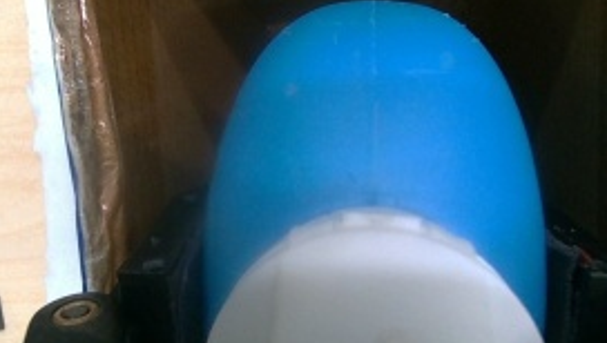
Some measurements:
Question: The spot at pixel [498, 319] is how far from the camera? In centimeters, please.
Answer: The spot at pixel [498, 319] lies at roughly 5.6 cm from the camera.

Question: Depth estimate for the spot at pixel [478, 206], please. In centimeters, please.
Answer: From the viewpoint of this photo, the spot at pixel [478, 206] is 6.6 cm away.

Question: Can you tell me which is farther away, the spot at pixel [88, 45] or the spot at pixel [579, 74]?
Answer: Of the spot at pixel [88, 45] and the spot at pixel [579, 74], the one sitting further away is the spot at pixel [579, 74].

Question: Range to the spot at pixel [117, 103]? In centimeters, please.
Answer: The spot at pixel [117, 103] appears at a camera distance of 8.5 cm.

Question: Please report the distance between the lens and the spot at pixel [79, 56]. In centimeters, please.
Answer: The spot at pixel [79, 56] is at a depth of 7.8 cm.

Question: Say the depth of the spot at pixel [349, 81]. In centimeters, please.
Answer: In this image, the depth of the spot at pixel [349, 81] is roughly 6.6 cm.

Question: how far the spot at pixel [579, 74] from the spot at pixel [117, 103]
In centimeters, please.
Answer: The actual distance between the spot at pixel [579, 74] and the spot at pixel [117, 103] is close to 9.5 cm.

